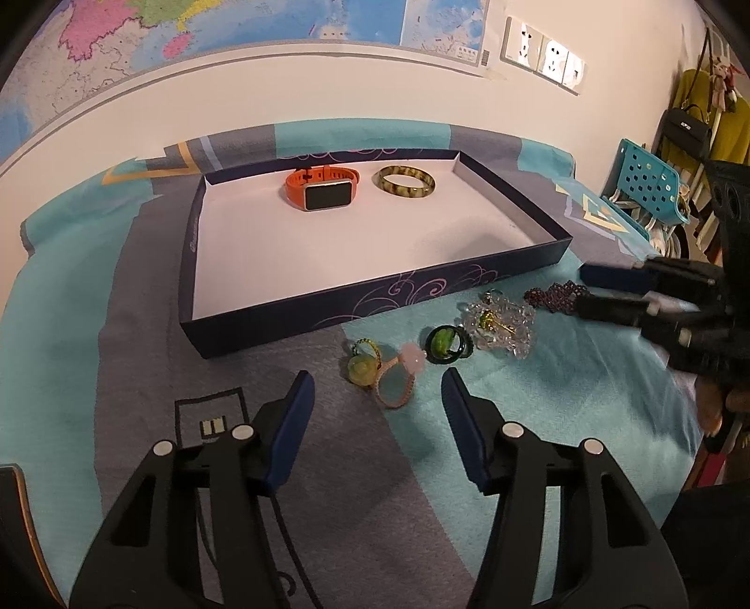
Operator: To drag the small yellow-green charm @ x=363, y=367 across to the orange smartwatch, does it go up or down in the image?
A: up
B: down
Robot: A
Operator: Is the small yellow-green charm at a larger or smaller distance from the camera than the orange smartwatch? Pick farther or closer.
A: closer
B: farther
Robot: A
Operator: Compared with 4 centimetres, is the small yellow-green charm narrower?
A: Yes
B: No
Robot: A
